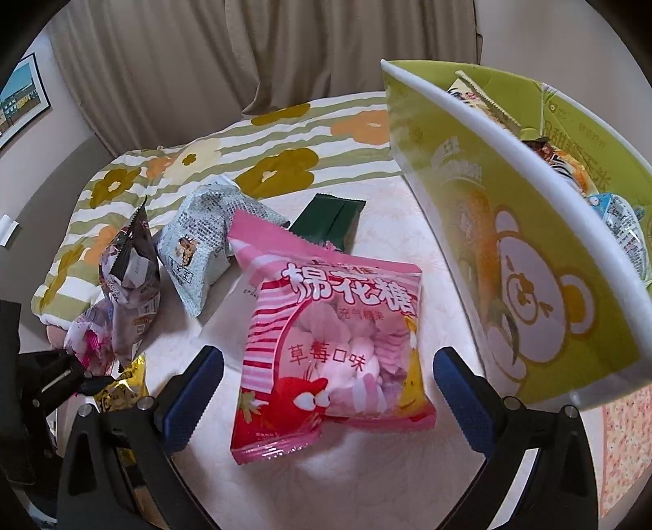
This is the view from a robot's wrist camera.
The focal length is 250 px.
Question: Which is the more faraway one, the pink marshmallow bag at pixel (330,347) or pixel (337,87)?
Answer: The farther one is pixel (337,87).

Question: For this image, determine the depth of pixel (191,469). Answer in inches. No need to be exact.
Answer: I'd estimate 4in.

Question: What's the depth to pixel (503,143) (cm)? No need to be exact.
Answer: 6cm.

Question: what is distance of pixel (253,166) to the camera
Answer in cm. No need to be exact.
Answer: 69cm.

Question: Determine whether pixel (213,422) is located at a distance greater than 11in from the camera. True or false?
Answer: False.

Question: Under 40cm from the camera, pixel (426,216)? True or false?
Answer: True.

